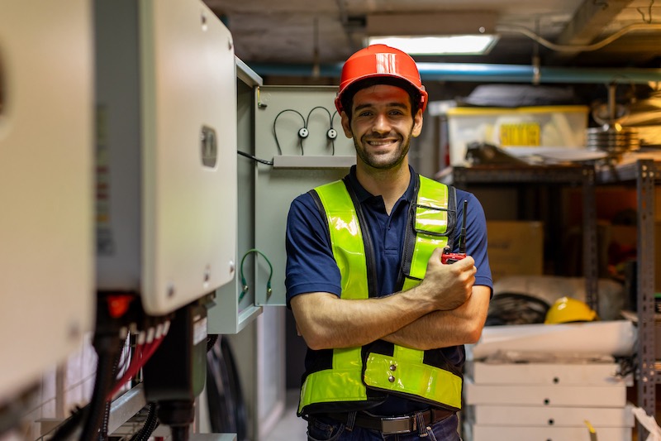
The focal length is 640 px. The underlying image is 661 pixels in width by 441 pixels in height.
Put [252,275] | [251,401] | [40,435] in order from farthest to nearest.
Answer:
[251,401], [252,275], [40,435]

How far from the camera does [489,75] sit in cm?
380

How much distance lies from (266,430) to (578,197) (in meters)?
2.60

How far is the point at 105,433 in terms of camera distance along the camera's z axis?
120 centimetres

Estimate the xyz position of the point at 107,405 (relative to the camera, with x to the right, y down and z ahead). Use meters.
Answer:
(-0.41, 0.34, 1.18)

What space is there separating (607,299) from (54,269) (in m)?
2.95

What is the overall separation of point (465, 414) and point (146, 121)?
2.51 metres

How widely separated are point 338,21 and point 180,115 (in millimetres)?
2855

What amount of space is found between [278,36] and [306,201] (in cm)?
235

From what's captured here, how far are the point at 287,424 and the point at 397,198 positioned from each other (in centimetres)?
320

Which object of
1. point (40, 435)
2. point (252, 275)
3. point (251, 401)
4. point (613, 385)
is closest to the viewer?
point (40, 435)

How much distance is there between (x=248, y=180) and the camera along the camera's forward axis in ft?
6.41

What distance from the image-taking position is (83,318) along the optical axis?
2.15ft

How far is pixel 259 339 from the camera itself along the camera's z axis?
4.16m

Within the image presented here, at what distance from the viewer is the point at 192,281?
0.88m

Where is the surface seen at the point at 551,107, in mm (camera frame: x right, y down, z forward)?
(1179, -604, 3418)

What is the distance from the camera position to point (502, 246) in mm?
3418

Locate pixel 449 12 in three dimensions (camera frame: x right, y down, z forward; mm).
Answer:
(603, -1055, 3260)

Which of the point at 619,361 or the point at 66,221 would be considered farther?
the point at 619,361

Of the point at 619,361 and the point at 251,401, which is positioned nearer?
the point at 619,361

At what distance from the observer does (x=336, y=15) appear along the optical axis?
11.1ft

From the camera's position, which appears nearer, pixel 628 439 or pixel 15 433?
pixel 15 433

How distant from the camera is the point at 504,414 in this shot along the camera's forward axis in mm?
2666
